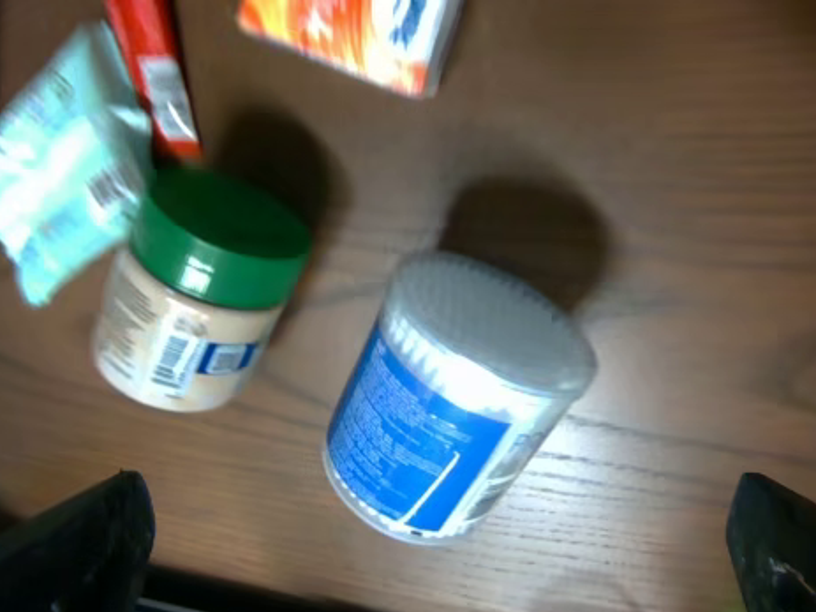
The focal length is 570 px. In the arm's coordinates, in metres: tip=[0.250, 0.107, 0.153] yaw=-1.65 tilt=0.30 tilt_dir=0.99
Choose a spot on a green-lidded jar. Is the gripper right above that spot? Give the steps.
Green-lidded jar: pixel (210, 263)
Going straight down, the gripper lands at: (514, 339)
Error right in the image ≈ -0.107 m
Error up in the image ≈ 0.021 m
Image right, in the arm's axes = (cos(yaw), sin(yaw)) = (cos(-1.65), sin(-1.65)) = (-0.079, -0.997)
Image up, in the arm's axes = (-sin(yaw), cos(yaw)) = (0.997, -0.079)
Move = error right × image right + error up × image up = -0.107 × (-0.079, -0.997) + 0.021 × (0.997, -0.079) = (0.029, 0.105) m
Goal = tip + move = (0.250, 0.107) + (0.029, 0.105) = (0.279, 0.212) m
Length of the move = √(0.029² + 0.105²) = 0.109 m
Lined up (within 0.02 m)? 0.109 ≥ 0.02, so no
